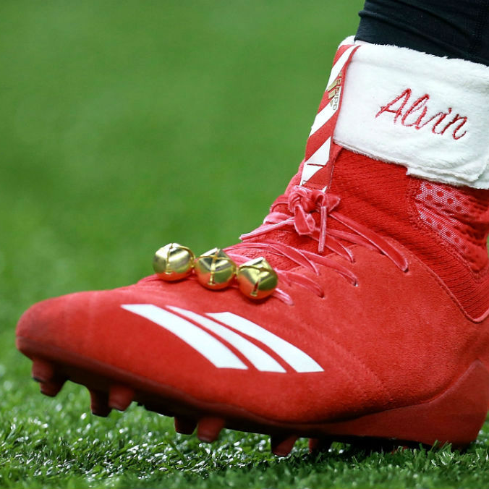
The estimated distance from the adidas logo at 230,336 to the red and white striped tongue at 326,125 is 0.167 m.
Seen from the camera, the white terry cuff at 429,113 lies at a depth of 0.850 m.
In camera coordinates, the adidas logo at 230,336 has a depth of 0.781 m.
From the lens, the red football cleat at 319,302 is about 0.822 m away.
